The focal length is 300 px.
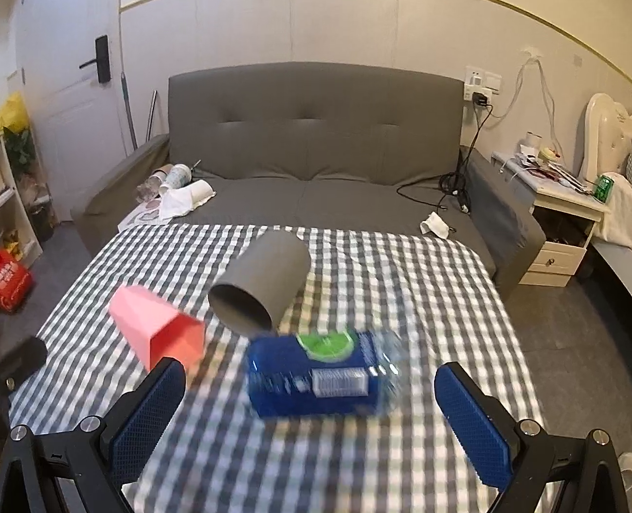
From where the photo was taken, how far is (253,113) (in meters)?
1.008

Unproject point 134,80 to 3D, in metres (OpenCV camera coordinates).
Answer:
(-0.812, -0.815, 1.003)

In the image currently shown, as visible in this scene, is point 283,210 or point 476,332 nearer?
point 476,332

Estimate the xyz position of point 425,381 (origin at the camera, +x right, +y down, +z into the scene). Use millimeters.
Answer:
(98, 109, 237)

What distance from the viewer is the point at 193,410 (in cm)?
21.2

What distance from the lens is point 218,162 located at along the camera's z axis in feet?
3.579

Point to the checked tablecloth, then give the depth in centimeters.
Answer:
[409, 289], 33.1 centimeters

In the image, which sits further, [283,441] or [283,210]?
[283,210]

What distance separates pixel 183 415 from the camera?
20.7cm

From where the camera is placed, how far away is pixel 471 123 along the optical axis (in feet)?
3.298

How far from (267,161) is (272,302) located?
3.058 feet

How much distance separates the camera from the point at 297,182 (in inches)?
41.82

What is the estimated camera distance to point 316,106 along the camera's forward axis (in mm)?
983

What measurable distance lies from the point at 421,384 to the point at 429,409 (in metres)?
0.026

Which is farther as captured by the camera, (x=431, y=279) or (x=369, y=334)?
(x=431, y=279)

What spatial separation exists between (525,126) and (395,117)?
0.644 metres

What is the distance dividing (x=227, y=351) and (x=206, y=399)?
54 millimetres

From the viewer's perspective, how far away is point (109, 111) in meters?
1.081
